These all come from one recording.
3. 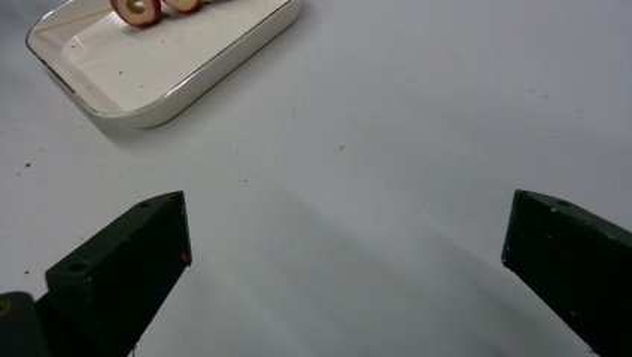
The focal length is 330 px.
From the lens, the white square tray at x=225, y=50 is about seven inches away.
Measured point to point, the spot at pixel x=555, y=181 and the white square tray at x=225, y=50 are six inches apart.
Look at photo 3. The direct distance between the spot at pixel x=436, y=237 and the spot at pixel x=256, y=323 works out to three inches.
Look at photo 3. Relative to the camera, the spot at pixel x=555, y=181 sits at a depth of five inches.
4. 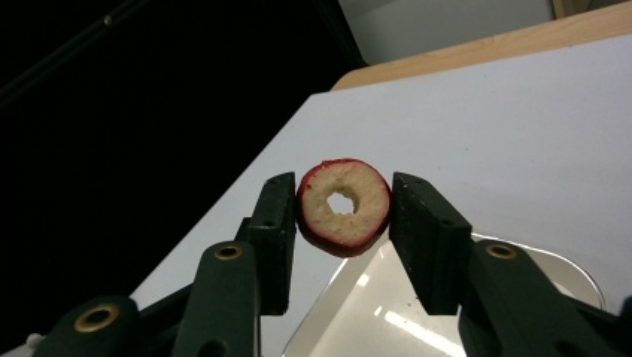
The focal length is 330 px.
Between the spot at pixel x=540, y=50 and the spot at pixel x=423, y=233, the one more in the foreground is the spot at pixel x=423, y=233.
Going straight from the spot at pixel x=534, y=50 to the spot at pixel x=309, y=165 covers eleven inches.
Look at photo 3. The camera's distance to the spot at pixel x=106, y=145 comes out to seven inches.
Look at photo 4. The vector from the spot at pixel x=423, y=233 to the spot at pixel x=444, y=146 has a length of ten inches.
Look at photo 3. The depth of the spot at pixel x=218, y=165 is six inches.
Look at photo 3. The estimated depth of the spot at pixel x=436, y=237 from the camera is five inches.
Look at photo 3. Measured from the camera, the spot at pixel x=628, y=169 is five inches away.
